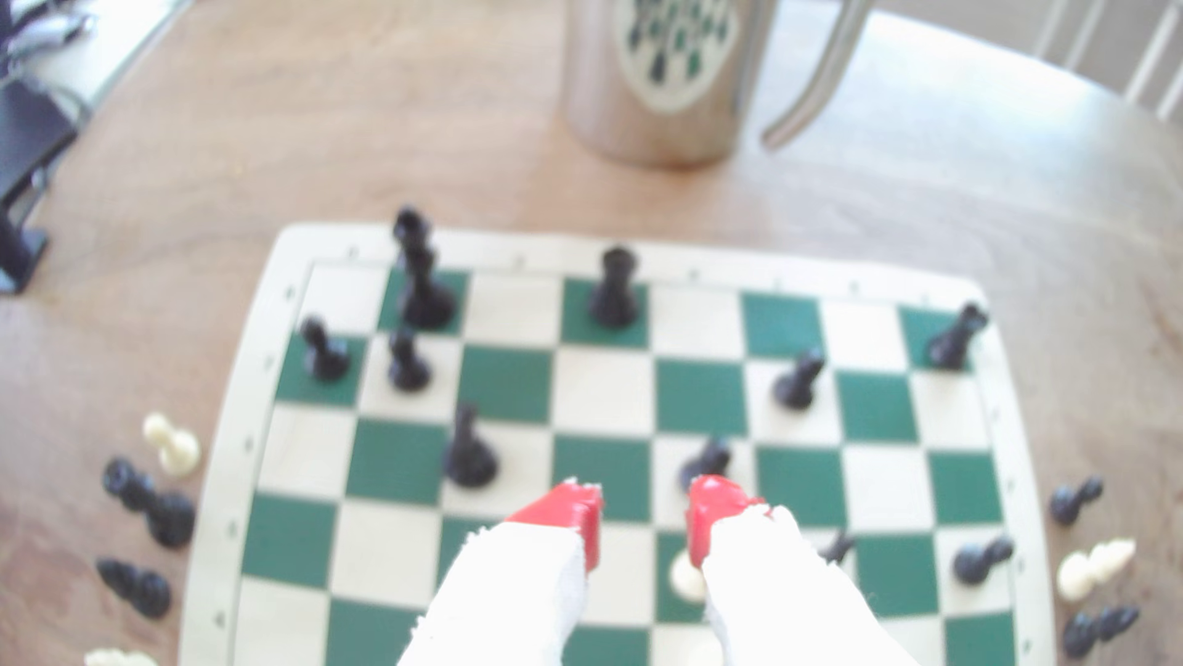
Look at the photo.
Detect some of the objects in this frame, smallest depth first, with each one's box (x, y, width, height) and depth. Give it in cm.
1. black chess piece: [96, 558, 75, 61], 21.0 cm
2. black chess piece: [102, 457, 93, 91], 23.0 cm
3. white chess piece: [143, 413, 58, 64], 24.9 cm
4. white chess piece: [1057, 539, 79, 63], 25.0 cm
5. black chess piece: [678, 437, 53, 56], 25.3 cm
6. black chess piece: [953, 536, 61, 49], 25.4 cm
7. black chess piece: [444, 404, 54, 84], 25.5 cm
8. green white chessboard: [180, 224, 875, 442], 25.6 cm
9. black chess piece: [1050, 475, 54, 51], 27.2 cm
10. black chess piece: [300, 316, 50, 66], 27.8 cm
11. black chess piece: [388, 327, 43, 65], 27.8 cm
12. black chess piece: [773, 348, 52, 61], 29.1 cm
13. black chess piece: [393, 206, 63, 124], 29.5 cm
14. black chess piece: [588, 246, 51, 83], 30.2 cm
15. black chess piece: [927, 303, 62, 67], 30.9 cm
16. metal pitcher: [561, 0, 312, 167], 32.9 cm

